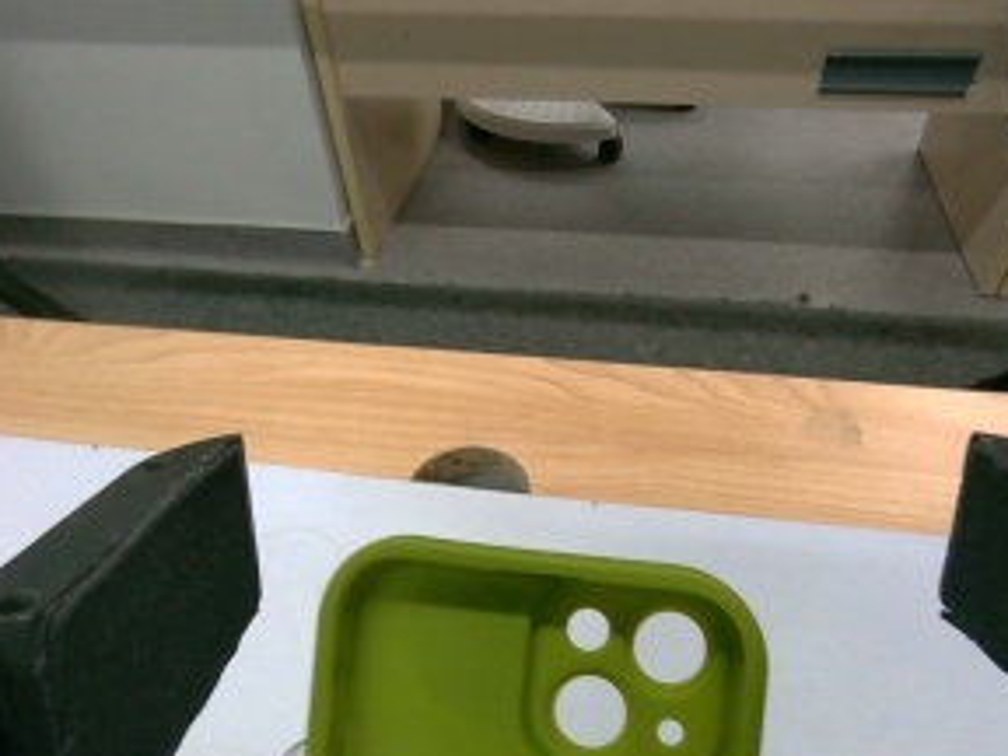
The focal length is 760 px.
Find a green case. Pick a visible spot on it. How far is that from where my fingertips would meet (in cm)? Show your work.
Where the fingertips would meet: at (593, 460), depth ≈ 11.2 cm
Green case: at (488, 638), depth ≈ 13.6 cm
Forward = object depth − fingertip depth = 13.6 − 11.2 = 2.4 cm
Right of the fingertips ≈ -1.7 cm
Down from the fingertips ≈ 3.3 cm
Straight-line distance = √(forward² + right² + down²) = √(2.4² + (-1.7)² + 3.3²) = 4.4 cm
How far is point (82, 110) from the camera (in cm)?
135.7
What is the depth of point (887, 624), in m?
0.234
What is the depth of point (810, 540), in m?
0.258
